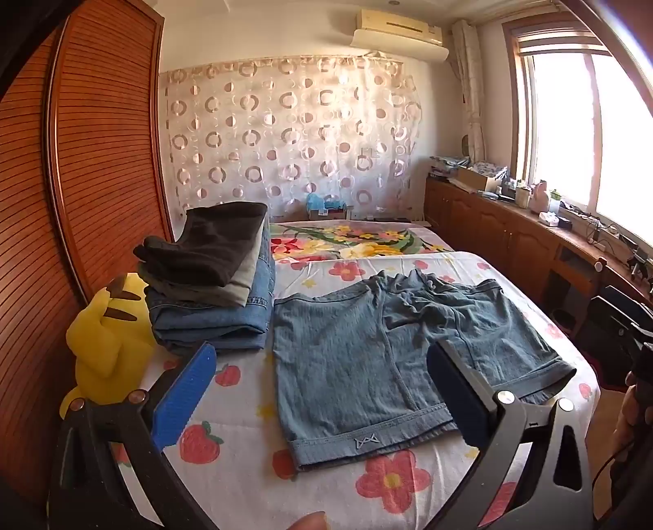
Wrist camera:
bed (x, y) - (229, 469)
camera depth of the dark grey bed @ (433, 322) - No dark grey bed in view
